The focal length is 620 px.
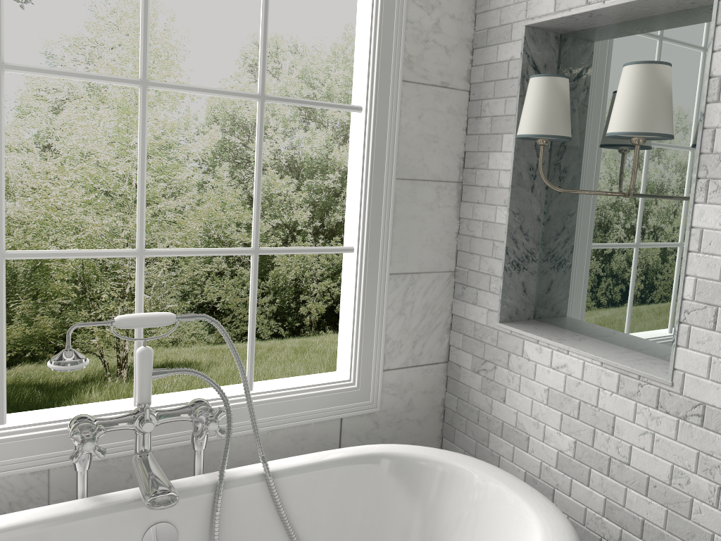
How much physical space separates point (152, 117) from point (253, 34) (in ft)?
5.03

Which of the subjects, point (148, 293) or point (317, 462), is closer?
point (317, 462)

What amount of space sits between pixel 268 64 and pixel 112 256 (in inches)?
231

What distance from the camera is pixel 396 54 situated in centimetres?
229

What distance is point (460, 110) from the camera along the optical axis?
2.48 metres

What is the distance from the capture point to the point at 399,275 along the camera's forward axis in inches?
95.9

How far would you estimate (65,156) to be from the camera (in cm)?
637

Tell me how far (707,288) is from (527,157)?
84 cm

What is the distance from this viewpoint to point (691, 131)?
1.90 meters

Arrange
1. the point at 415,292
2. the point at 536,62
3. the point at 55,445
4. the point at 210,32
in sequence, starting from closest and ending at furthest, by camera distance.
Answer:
the point at 55,445 < the point at 536,62 < the point at 415,292 < the point at 210,32

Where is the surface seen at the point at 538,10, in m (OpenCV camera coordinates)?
(0.62, -0.82, 2.18)

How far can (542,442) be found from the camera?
85.9 inches

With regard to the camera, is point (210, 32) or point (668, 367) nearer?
point (668, 367)

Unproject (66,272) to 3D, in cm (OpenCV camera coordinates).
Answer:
(-307, 29, 652)

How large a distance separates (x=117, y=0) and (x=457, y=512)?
623cm

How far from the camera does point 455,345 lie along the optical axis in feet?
8.46

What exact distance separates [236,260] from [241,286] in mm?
318

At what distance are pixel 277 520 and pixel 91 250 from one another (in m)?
1.01

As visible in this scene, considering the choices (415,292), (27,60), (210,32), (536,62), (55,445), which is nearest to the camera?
(55,445)

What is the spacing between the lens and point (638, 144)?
180 cm

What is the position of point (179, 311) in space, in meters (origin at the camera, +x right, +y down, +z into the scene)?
(-2.09, 0.78, 7.19)

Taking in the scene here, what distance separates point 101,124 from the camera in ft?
21.4

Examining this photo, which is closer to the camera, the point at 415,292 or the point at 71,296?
the point at 415,292
